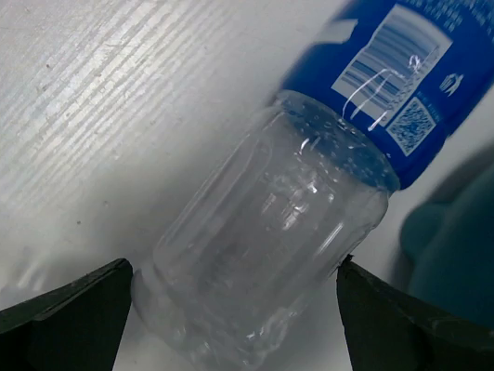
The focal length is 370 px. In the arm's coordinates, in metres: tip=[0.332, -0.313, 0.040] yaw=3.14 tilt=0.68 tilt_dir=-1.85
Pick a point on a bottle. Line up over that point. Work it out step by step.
Bottle: pixel (361, 115)
Where the gripper would land: (225, 251)
Error right in the picture ≈ 0.035 m
Error up in the picture ≈ 0.058 m
Picture right, in the arm's axes = (cos(yaw), sin(yaw)) = (cos(3.14), sin(3.14)) = (-1.000, 0.002)
Picture up, in the arm's axes = (-sin(yaw), cos(yaw)) = (-0.002, -1.000)
Move = error right × picture right + error up × picture up = 0.035 × (-1.000, 0.002) + 0.058 × (-0.002, -1.000) = (-0.035, -0.058) m
Target = tip + move = (0.332, -0.313) + (-0.035, -0.058) = (0.297, -0.371) m
Length of the move = √((-0.035)² + (-0.058)²) = 0.068 m
Lined up to begin with (within 0.02 m)? 0.068 ≥ 0.02, so no
